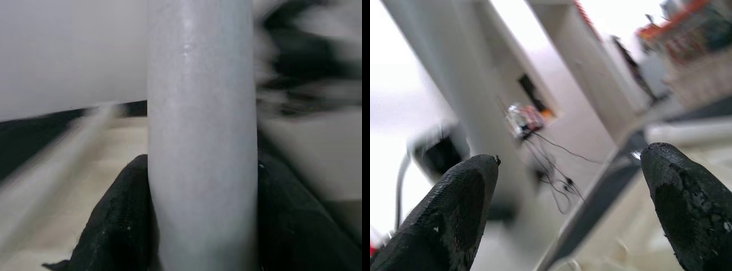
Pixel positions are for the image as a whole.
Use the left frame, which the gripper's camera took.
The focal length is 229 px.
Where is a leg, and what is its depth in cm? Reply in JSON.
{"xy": [200, 135], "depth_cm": 6.0}
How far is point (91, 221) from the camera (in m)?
0.060
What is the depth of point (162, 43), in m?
0.066
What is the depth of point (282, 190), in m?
0.060
